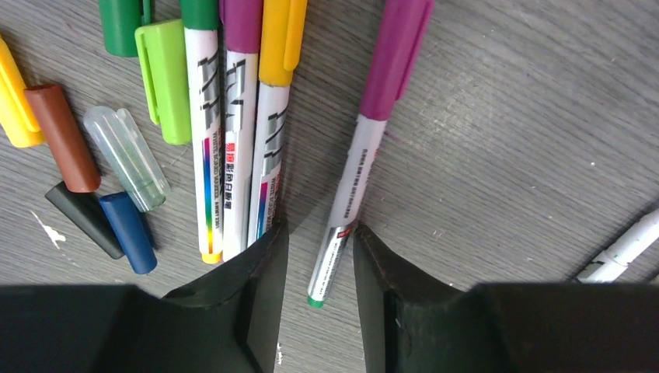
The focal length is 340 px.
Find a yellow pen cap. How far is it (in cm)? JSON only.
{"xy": [280, 29], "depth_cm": 9.9}
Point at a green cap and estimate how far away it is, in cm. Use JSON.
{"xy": [202, 22], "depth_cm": 10.0}
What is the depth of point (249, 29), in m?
0.10
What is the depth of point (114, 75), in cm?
12.1
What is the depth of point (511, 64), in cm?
10.9
